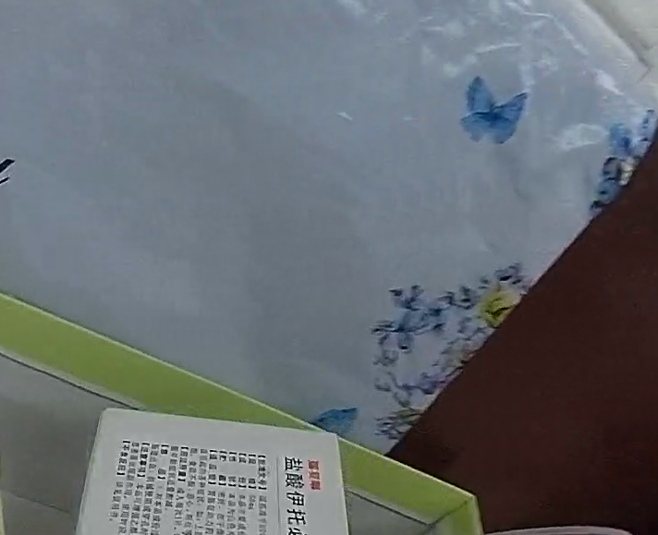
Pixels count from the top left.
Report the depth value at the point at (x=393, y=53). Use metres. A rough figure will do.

Roughly 0.17 m from the viewpoint.

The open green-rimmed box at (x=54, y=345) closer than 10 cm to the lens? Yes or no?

no

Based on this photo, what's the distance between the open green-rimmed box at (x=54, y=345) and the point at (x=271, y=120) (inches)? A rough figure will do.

Best guess: 4 in.

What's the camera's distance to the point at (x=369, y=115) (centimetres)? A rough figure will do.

Estimated at 18 cm.

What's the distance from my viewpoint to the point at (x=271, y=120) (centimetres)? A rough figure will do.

Around 18 cm.

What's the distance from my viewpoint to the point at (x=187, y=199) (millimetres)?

Roughly 186 mm.

